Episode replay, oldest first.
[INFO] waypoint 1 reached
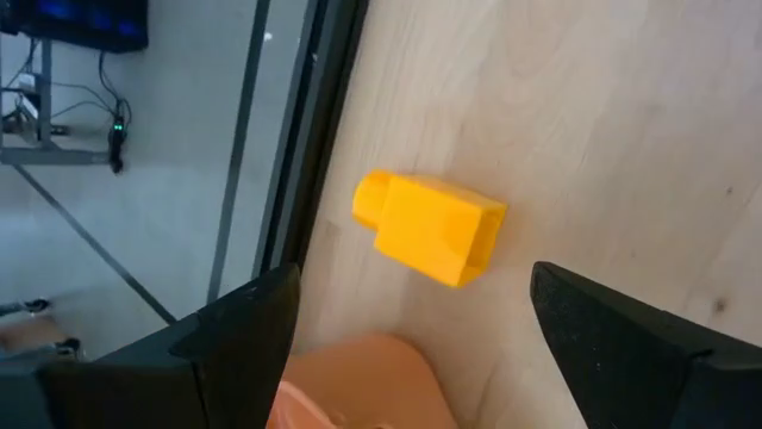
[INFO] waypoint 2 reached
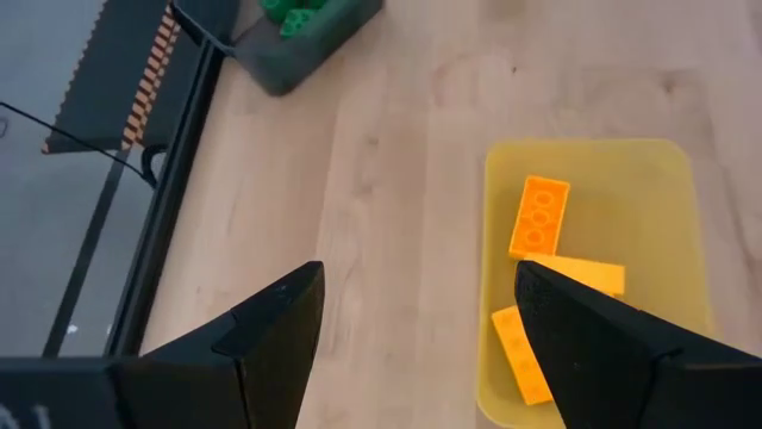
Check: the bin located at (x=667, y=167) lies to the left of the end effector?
No
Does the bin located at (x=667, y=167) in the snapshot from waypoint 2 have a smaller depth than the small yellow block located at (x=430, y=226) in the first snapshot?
No
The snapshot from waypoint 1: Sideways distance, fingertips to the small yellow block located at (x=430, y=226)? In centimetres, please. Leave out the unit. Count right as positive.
0.7
